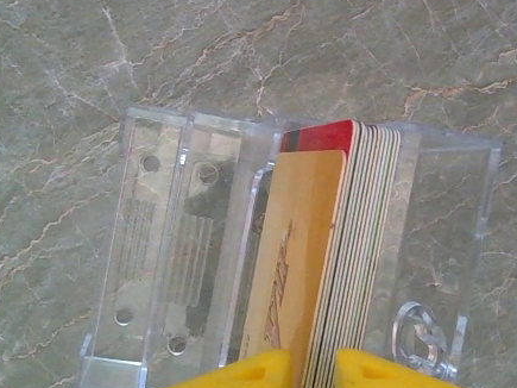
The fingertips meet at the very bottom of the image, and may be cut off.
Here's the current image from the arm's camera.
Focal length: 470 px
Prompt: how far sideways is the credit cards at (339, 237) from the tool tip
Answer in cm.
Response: 0.5 centimeters to the right

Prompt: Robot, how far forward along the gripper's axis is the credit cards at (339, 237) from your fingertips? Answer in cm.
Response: 1.3 centimeters

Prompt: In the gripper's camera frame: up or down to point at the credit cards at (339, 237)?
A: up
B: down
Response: A

